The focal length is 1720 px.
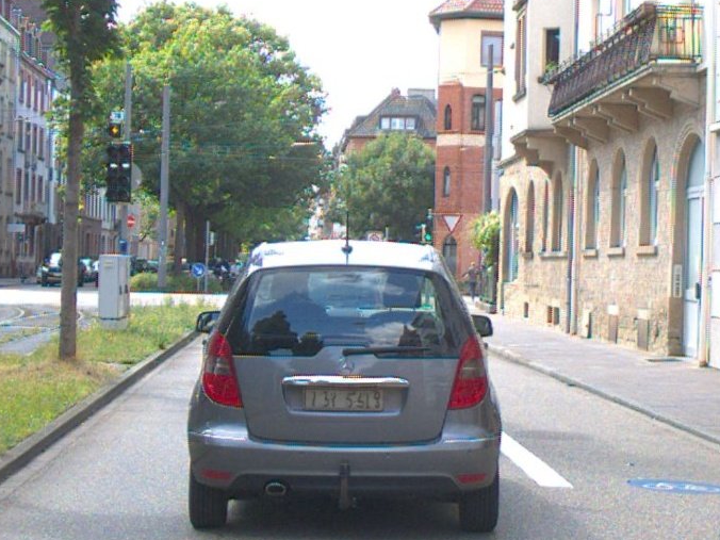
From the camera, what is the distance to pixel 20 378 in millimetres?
19423

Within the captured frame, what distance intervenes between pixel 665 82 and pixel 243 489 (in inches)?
781

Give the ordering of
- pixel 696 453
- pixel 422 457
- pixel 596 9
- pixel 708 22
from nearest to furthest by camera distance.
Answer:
pixel 422 457 → pixel 696 453 → pixel 708 22 → pixel 596 9

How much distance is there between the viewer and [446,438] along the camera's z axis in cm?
909

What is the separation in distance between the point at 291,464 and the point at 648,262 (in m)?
23.2

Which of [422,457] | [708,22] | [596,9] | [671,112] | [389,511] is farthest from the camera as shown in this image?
[596,9]

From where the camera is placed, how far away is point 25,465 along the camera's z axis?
12.5m

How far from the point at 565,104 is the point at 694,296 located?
878 centimetres

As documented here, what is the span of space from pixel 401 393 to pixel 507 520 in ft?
3.56

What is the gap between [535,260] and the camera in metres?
46.4

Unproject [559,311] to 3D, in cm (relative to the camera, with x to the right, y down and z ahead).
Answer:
(492, 97, 4234)

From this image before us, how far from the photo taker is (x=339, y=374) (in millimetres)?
9087

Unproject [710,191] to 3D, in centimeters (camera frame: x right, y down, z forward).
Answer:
(546, -117, 2670)

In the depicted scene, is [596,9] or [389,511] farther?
[596,9]

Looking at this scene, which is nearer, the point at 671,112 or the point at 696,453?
the point at 696,453

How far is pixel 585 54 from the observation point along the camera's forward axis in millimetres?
38816

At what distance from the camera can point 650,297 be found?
102 feet

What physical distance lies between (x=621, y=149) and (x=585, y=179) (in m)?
3.80

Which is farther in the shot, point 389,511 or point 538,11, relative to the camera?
point 538,11

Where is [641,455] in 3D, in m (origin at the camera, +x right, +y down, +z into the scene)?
(2.33, 1.46, 14.22)

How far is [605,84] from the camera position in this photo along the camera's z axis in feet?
105

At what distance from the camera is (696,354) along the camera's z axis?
28668mm

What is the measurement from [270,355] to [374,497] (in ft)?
2.98
